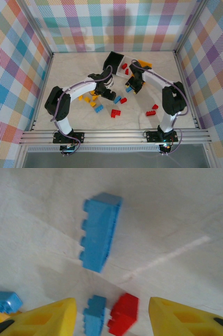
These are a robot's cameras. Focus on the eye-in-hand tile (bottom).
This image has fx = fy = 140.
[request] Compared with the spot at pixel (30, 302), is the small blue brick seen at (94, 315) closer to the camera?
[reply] Yep.
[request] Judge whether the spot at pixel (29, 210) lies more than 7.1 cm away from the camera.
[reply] Yep.
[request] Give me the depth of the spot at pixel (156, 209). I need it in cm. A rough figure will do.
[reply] Approximately 12 cm.
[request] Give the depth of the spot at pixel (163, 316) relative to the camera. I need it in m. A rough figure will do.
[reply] 0.07 m, roughly.
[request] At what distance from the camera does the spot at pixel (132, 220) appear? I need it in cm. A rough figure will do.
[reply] Its depth is about 13 cm.
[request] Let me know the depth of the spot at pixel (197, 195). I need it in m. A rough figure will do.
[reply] 0.10 m, roughly.
